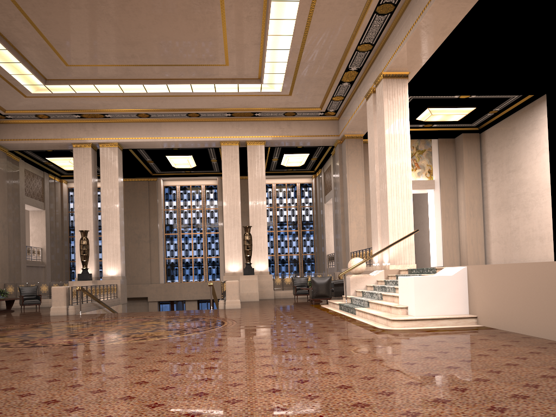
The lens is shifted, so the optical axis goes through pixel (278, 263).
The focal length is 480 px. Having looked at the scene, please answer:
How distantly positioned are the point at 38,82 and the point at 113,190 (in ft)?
15.6

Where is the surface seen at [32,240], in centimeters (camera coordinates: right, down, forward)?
(-1190, -112, 2316)

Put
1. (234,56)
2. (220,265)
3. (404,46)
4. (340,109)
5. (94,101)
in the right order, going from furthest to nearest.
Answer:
(220,265) > (340,109) > (94,101) > (234,56) > (404,46)

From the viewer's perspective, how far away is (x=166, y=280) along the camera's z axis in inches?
1028

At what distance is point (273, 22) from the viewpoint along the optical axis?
39.7ft

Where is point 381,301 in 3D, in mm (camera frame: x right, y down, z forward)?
(2186, 792, 10055)

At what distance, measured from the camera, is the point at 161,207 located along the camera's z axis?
84.1ft

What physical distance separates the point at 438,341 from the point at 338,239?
1410cm

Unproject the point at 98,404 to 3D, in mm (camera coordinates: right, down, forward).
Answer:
(-1328, 1043, 3529)

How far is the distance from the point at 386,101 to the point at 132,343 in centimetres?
972

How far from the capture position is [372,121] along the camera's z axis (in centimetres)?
1418

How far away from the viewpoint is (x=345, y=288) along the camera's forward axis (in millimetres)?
12231

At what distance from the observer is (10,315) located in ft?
45.9

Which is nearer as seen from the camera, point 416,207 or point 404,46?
point 404,46

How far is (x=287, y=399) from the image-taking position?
349 centimetres

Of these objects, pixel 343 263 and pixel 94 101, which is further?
pixel 343 263

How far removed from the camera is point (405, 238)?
1230 centimetres

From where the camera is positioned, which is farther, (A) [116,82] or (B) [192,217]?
(B) [192,217]

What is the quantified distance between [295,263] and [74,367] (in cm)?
2178

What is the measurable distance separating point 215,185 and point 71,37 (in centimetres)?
1393

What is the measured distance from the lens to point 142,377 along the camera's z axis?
4458 mm

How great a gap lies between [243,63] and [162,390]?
1291 centimetres

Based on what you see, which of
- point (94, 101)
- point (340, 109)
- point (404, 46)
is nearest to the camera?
point (404, 46)
